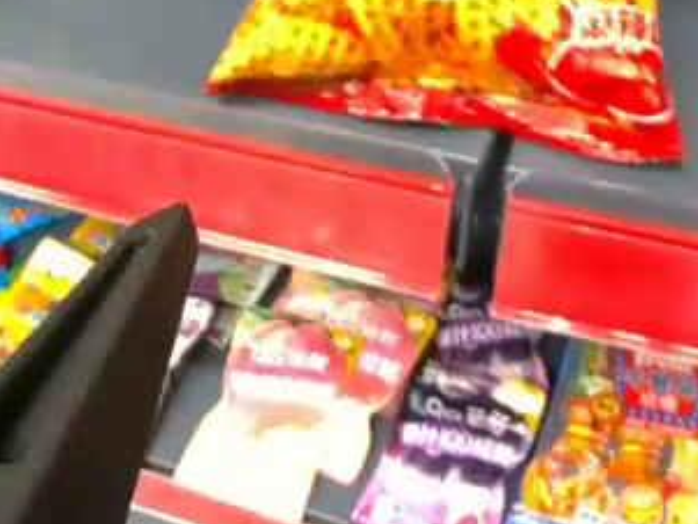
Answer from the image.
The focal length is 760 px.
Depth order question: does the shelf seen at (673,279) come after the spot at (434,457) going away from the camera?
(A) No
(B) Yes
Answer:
A
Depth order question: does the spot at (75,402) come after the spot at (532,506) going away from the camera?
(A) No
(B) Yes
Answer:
A
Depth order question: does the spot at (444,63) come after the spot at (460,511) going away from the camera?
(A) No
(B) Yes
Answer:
A
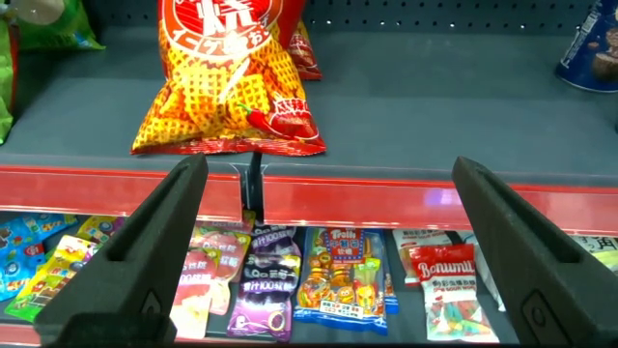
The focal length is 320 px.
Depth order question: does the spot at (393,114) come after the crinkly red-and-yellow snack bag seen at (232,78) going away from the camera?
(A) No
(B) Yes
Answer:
B
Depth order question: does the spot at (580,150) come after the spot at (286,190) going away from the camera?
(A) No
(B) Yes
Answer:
B
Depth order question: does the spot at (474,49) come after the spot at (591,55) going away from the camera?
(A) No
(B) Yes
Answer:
B
